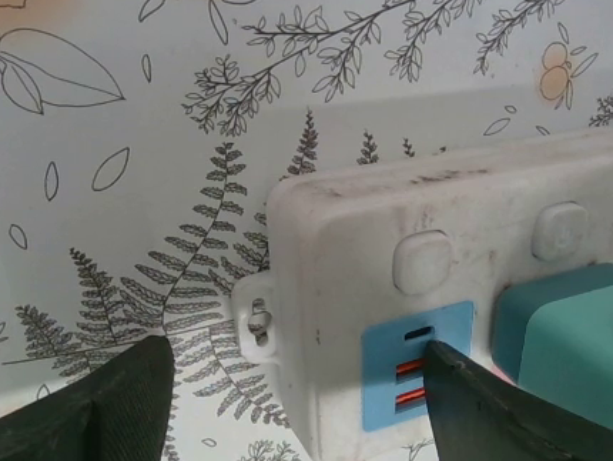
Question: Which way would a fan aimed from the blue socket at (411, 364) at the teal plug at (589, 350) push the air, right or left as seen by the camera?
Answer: Right

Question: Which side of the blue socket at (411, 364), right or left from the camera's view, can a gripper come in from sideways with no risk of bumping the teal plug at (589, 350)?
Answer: Left

